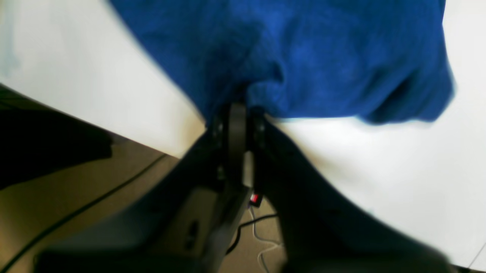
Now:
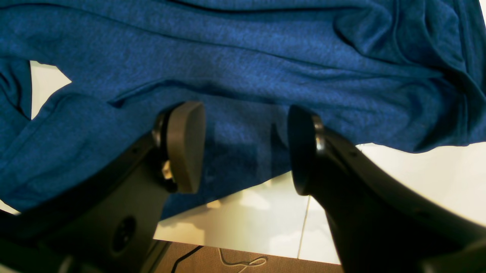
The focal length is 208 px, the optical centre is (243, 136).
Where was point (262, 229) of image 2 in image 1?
[450, 232]
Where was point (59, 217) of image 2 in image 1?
on the gripper
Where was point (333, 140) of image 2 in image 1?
on the gripper
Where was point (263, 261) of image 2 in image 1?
hidden
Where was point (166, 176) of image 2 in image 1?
on the gripper
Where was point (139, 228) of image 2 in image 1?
on the gripper
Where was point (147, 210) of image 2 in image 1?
on the gripper
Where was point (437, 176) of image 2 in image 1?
out of view
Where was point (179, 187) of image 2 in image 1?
on the gripper
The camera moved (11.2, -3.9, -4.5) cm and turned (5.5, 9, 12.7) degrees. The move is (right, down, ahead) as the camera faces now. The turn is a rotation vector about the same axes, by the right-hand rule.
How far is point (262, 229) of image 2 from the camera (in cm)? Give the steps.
Match in image 1: (450, 232)
Lens distortion: small
With the camera's turn undone = (450, 232) rotated by (-5.5, -9, -12.7) degrees = (415, 201)
Disparity in x = 415 - 262 = 153 px
Pixels from centre = 415 - 243 = 172 px
Depth = (focal length * move right - pixels from centre * move ahead) / disparity = (208 * 11.2 - 172 * (-4.5)) / 153 = (2329.6 - (-774)) / 153 = 3103.6 / 153 = 20.3 cm
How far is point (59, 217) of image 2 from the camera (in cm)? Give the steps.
Match in image 1: it moves with the camera, so can't triangulate
Estimated depth ≈ 4.8 cm
